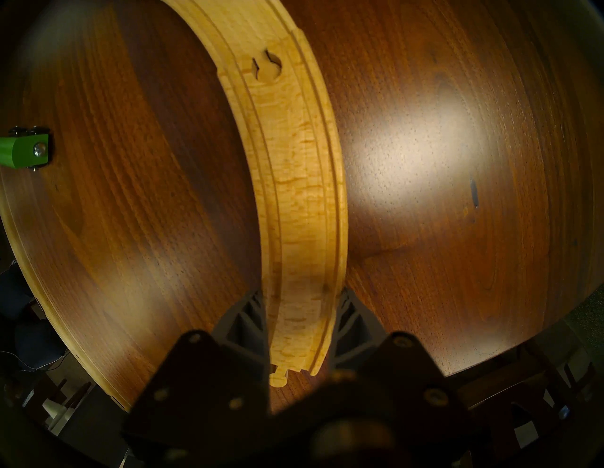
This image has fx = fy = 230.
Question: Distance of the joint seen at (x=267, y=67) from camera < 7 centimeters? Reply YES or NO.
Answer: NO

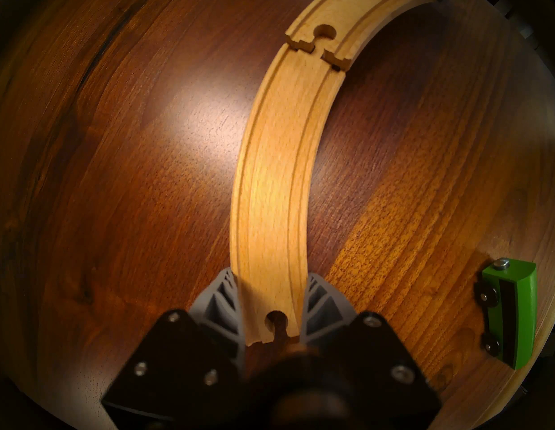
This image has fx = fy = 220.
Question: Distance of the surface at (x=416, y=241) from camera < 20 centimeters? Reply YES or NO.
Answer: YES

